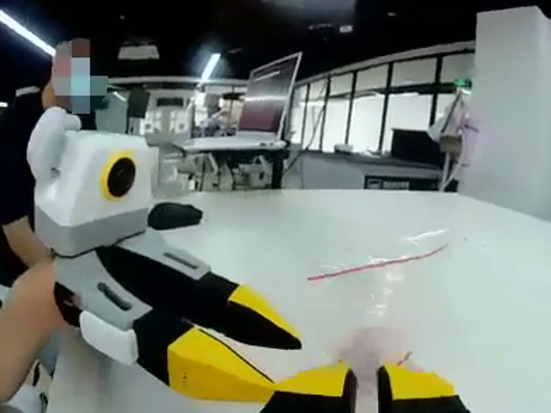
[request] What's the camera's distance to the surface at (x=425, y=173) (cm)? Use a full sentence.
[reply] From where the picture was taken, the surface at (x=425, y=173) is about 268.0 cm away.
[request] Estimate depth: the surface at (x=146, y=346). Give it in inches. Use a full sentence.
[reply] The surface at (x=146, y=346) appears at a camera distance of 4.5 in.
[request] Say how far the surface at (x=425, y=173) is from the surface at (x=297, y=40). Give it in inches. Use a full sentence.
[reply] The direct distance between the surface at (x=425, y=173) and the surface at (x=297, y=40) works out to 95.9 in.
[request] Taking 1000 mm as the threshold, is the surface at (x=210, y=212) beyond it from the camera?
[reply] No
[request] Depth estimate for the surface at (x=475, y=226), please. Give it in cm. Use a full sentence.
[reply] Seen from the camera, the surface at (x=475, y=226) lies at a depth of 59.1 cm.
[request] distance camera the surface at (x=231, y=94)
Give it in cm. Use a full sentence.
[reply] From the viewpoint of this photo, the surface at (x=231, y=94) is 497.7 cm away.
